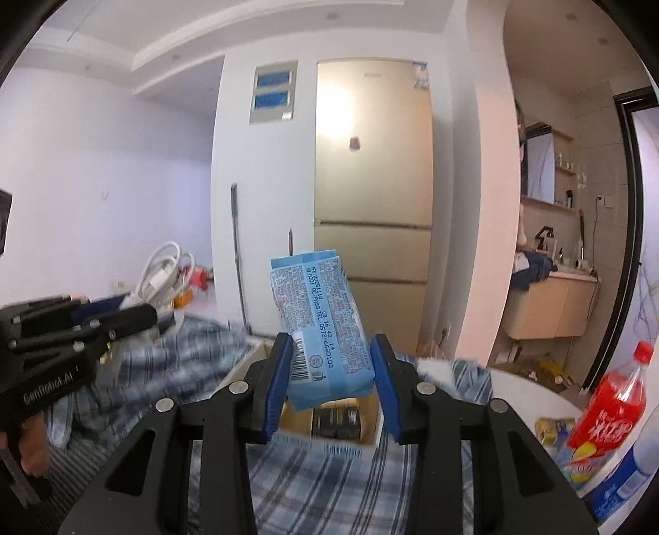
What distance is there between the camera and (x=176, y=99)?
6.847ft

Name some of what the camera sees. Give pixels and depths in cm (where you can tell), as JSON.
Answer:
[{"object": "cable", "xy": [159, 276]}, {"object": "cardboard box", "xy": [330, 416], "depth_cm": 29.6}, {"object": "red cola bottle", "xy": [610, 408]}, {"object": "light blue tissue pack", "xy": [319, 317], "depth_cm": 11.7}, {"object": "blue plaid cloth", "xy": [321, 486], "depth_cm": 22.2}]

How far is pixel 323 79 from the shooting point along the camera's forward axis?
91.8cm

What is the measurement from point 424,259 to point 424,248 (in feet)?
0.157

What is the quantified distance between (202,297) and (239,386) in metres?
3.001

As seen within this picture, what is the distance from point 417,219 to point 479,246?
1.193 feet

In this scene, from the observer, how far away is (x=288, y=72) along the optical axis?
53.53 inches

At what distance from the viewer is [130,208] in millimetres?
2081

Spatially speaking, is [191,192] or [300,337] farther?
[191,192]

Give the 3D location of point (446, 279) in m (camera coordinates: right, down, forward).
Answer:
(0.770, 0.029, 1.528)

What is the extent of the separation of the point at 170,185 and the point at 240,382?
3.398 m

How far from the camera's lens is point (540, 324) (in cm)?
106.7

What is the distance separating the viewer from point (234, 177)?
163.6 centimetres

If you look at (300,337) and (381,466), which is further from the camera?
(381,466)

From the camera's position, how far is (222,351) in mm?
488

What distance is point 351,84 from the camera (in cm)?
90.6

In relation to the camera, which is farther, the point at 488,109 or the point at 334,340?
the point at 488,109

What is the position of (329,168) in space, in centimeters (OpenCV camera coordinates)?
(0.6, -46.0, 103.3)
